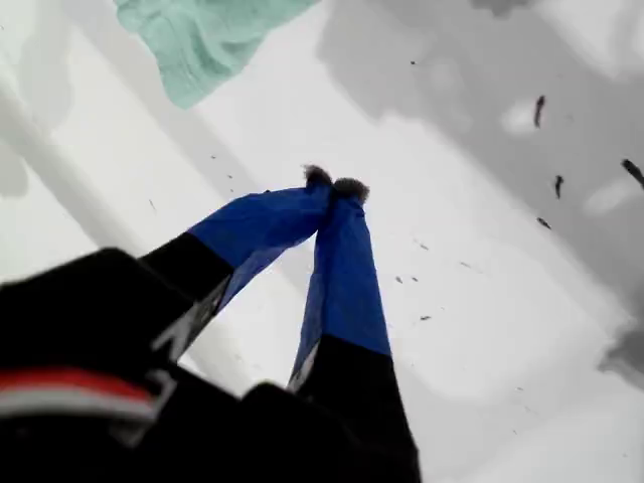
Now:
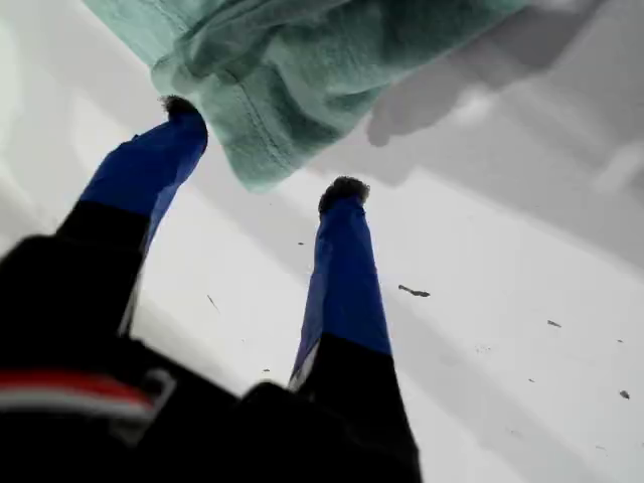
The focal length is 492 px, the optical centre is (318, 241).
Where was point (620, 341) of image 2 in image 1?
[424, 245]
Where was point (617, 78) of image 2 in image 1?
[417, 55]
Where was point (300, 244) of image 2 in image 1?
[232, 162]
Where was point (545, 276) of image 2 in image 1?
[383, 193]
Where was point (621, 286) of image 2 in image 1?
[424, 202]
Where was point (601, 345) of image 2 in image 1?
[414, 248]
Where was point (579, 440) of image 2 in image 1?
[403, 328]
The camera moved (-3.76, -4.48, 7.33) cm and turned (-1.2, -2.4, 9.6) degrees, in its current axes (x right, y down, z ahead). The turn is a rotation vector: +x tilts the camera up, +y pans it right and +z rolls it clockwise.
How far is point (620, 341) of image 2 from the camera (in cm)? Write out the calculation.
Same point in image 1: (424, 245)
Lens distortion: small
With the camera's turn undone = (424, 245) rotated by (1.2, 2.4, -9.6) degrees = (444, 215)
Shift in x = 444 − 620 = -176 px
Pixels from centre = 444 − 318 = 126 px
Depth = (focal length × move right − pixels from centre × move ahead) / shift = (492 × (-3.76) − 126 × 7.33) / (-176) = (-1849.92 − 923.58) / (-176) = -2773.5 / (-176) = 15.8 cm
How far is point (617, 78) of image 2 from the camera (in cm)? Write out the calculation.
Same point in image 1: (417, 55)
Lens distortion: small
With the camera's turn undone = (417, 55) rotated by (1.2, 2.4, -9.6) degrees = (406, 26)
Shift in x = 406 − 617 = -211 px
Pixels from centre = 406 − 318 = 88 px
Depth = (focal length × move right − pixels from centre × move ahead) / shift = (492 × (-3.76) − 88 × 7.33) / (-211) = (-1849.92 − 645.04) / (-211) = -2494.96 / (-211) = 11.8 cm
